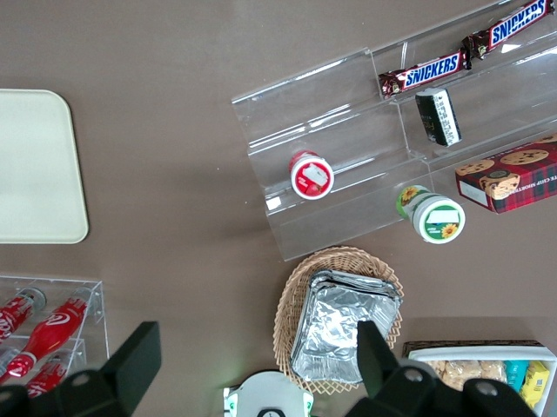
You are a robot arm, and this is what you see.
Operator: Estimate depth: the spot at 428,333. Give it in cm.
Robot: 69.9
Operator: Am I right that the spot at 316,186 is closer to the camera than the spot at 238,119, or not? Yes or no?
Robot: Yes
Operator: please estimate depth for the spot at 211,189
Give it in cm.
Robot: 59.9
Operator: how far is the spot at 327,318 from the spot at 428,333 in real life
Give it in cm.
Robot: 25.2
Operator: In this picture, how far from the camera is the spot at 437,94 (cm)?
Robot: 42.2
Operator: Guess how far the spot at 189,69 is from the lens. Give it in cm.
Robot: 54.0
